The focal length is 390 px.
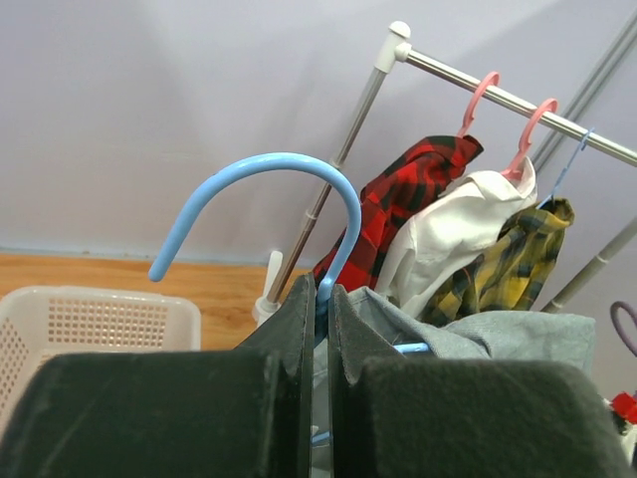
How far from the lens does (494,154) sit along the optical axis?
3.064ft

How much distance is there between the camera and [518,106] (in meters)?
0.544

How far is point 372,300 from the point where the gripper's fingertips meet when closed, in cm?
6.1

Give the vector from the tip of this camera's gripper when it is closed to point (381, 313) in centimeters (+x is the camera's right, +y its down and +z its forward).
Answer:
(3.0, 1.8, 5.2)

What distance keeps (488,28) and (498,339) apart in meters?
0.725

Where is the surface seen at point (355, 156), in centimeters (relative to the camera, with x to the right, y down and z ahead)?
(6.6, -18.3, 83.1)

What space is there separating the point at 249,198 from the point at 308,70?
0.932 ft

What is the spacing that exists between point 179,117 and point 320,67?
0.263m

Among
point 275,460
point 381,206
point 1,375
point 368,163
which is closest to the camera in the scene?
point 275,460

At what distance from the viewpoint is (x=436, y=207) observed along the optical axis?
501 millimetres

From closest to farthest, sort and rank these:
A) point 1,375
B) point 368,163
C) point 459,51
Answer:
1. point 1,375
2. point 459,51
3. point 368,163

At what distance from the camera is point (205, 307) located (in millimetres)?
768

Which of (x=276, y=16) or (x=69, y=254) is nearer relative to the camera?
(x=276, y=16)

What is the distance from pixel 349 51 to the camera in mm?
683

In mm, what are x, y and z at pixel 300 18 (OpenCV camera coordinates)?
(-40, -364, 627)

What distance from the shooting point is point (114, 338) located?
0.620m

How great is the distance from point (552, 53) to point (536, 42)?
5.6 cm

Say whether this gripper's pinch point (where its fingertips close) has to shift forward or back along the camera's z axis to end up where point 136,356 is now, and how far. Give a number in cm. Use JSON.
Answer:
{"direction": "back", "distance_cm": 11.5}

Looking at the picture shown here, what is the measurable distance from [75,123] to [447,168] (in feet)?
1.949

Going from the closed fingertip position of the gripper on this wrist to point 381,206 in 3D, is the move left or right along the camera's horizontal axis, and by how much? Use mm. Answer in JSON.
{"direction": "right", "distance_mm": 66}

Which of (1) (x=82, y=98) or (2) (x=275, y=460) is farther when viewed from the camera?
(1) (x=82, y=98)

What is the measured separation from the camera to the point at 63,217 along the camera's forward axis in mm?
727

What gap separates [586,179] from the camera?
87.8cm

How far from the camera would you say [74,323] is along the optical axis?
0.590m

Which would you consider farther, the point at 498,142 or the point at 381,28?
the point at 498,142

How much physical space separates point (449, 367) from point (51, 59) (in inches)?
28.67

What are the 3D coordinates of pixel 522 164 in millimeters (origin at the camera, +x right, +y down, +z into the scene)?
(313, -123, 612)
